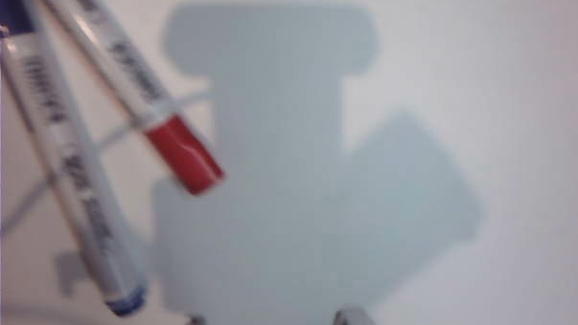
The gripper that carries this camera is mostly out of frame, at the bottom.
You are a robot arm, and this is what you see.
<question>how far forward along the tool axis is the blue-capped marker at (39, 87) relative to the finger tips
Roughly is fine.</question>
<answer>8 centimeters.</answer>
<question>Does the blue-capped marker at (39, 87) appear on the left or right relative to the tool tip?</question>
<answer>Left.</answer>
